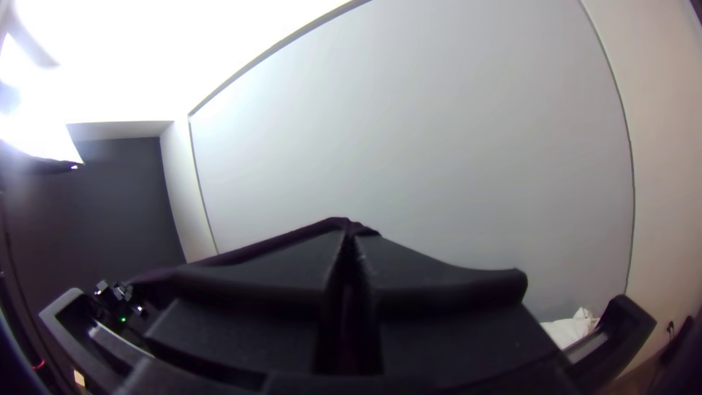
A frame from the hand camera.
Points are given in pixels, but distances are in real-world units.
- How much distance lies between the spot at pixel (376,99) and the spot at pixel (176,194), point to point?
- 142.3 centimetres
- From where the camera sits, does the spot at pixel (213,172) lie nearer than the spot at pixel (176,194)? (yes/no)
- yes
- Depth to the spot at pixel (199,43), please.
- 107.2 centimetres
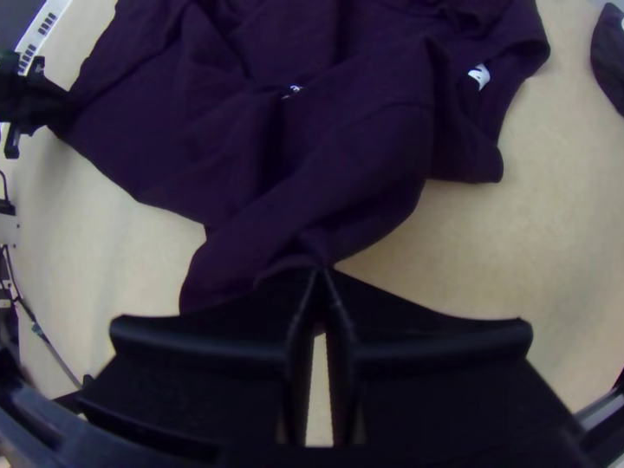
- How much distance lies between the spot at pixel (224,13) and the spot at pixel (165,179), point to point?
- 17.4 centimetres
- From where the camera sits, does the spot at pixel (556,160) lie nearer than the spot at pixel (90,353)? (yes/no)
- yes
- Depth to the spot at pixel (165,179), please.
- 21.6 centimetres
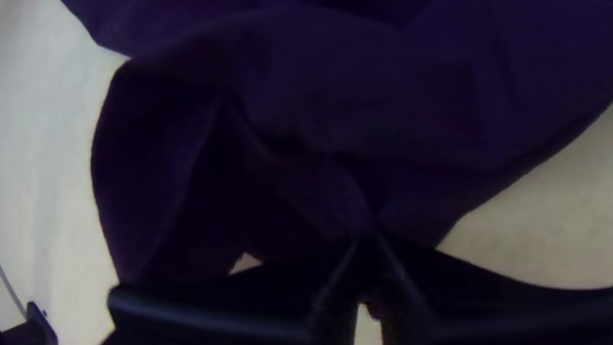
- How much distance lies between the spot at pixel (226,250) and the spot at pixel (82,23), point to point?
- 15.9 centimetres
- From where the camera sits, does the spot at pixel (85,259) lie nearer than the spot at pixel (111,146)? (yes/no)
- no
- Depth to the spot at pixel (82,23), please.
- 16.9 centimetres
